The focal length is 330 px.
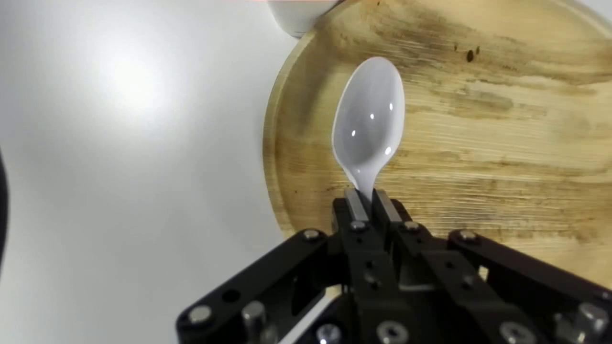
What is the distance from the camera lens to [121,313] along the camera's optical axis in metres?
0.240

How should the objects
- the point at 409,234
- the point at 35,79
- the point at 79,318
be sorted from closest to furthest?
the point at 409,234, the point at 79,318, the point at 35,79

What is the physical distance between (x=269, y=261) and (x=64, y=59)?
0.961ft

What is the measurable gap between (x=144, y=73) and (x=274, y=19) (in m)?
0.117

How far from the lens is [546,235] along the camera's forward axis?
0.220 m

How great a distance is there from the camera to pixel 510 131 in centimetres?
23.3

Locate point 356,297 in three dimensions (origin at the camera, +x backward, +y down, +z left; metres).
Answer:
(-0.081, 0.031, -0.014)

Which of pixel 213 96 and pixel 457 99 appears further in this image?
pixel 213 96

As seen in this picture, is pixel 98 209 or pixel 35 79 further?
pixel 35 79

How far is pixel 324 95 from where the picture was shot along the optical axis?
0.250 metres

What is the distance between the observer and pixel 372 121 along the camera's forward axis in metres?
0.169

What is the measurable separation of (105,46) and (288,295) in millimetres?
285

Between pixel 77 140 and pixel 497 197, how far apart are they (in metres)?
0.325

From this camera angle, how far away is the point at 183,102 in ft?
0.868

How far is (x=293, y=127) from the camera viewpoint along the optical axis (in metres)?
0.238

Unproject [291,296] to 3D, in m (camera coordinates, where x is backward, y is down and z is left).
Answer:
(-0.103, 0.039, 0.003)

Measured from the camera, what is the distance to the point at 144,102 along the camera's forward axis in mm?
269

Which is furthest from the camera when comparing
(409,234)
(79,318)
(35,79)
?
(35,79)

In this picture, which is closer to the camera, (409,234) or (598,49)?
(409,234)

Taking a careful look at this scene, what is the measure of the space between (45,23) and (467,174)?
0.377m

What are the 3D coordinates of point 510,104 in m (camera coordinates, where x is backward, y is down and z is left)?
(-0.236, -0.048, -0.151)

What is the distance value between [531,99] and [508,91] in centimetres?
1.6

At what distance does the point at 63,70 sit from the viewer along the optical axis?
0.282 metres
